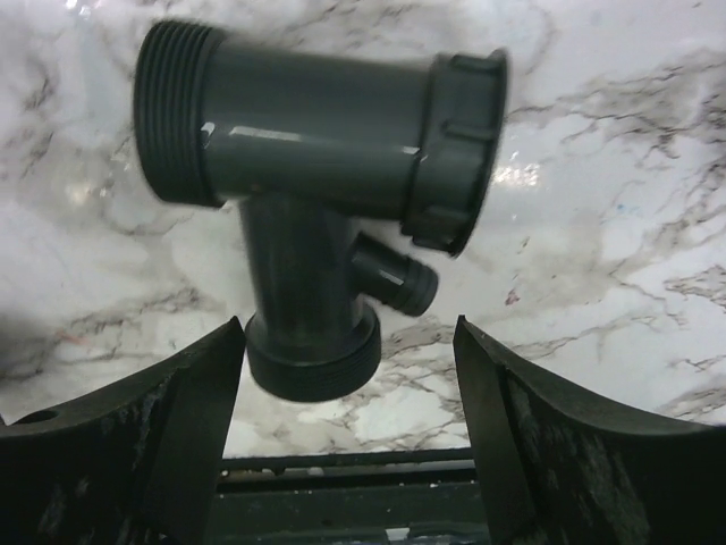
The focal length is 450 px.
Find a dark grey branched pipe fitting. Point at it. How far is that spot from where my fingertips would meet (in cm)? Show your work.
Where the fingertips would meet: pixel (347, 333), depth: about 14.9 cm
Dark grey branched pipe fitting: pixel (319, 142), depth: about 12.5 cm
Ahead = object depth - fingertip depth = 12.5 - 14.9 = -2.4 cm
Right of the fingertips: about -0.7 cm
Down from the fingertips: about -5.7 cm
Total distance = sqrt(ahead^2 + right^2 + down^2) = sqrt((-2.4)^2 + (-0.7)^2 + (-5.7)^2) = 6.2 cm
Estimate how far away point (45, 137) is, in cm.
17.3
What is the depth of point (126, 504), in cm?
7.7
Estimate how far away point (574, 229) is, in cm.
20.8
